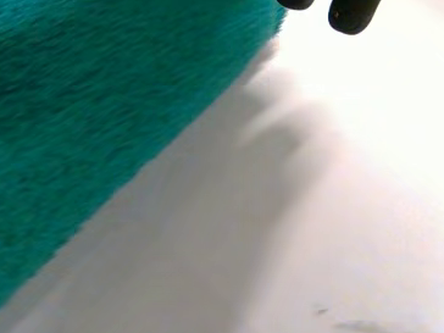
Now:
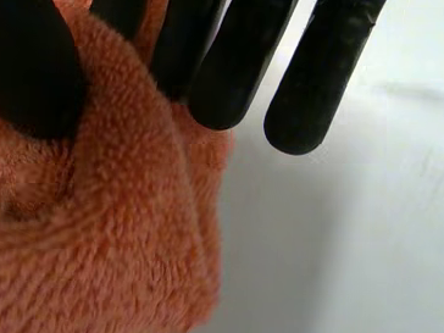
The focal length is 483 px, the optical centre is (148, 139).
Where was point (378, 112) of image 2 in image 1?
out of view
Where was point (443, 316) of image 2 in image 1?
out of view
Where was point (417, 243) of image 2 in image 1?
out of view
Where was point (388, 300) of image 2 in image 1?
out of view
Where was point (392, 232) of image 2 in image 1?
out of view
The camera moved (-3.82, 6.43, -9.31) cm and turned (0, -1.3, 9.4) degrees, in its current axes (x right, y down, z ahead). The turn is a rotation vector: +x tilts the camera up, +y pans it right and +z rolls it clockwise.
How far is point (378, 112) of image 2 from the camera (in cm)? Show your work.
Same point in image 1: out of view, so can't triangulate
Depth by eye: about 21.9 cm
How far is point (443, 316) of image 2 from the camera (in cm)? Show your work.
Same point in image 1: out of view, so can't triangulate
Depth by eye: about 14.9 cm
